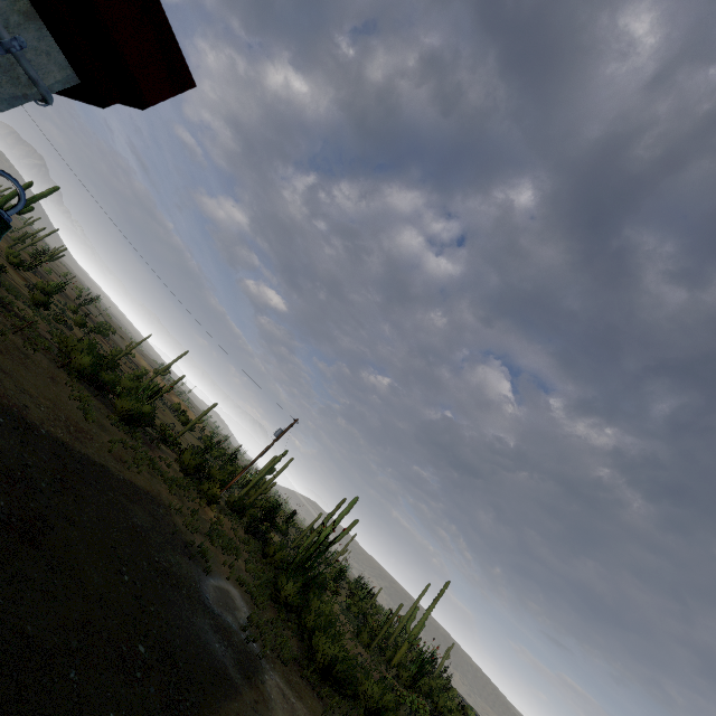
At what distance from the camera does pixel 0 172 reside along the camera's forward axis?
5.64ft

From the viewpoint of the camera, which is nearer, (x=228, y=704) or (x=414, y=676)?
(x=228, y=704)

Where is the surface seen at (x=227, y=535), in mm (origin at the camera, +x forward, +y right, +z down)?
(21031, -7657, 10417)

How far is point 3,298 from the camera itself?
22812mm

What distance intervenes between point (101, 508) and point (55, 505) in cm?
216

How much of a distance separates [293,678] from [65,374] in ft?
58.2

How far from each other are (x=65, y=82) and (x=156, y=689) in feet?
31.3

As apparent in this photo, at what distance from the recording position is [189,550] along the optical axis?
14.4 meters

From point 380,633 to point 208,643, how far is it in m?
30.9

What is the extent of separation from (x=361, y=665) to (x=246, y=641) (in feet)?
59.4

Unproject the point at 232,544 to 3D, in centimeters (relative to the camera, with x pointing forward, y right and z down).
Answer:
(2044, -719, 1063)

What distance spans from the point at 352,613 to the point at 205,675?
41556 mm

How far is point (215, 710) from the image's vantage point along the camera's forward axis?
25.4ft

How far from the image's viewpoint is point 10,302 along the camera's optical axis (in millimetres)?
23062

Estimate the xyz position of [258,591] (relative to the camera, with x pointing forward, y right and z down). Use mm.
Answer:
(17625, -4874, 11484)

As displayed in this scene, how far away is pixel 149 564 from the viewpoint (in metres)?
10.4

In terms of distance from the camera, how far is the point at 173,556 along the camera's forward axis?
1246 centimetres

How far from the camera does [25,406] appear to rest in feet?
38.0

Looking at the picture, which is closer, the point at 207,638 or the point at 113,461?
the point at 207,638

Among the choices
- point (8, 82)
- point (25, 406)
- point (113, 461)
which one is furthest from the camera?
point (113, 461)

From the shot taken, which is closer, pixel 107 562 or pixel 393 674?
pixel 107 562

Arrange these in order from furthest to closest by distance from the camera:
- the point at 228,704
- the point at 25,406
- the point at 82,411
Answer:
the point at 82,411
the point at 25,406
the point at 228,704

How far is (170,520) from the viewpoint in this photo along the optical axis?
15.4 metres
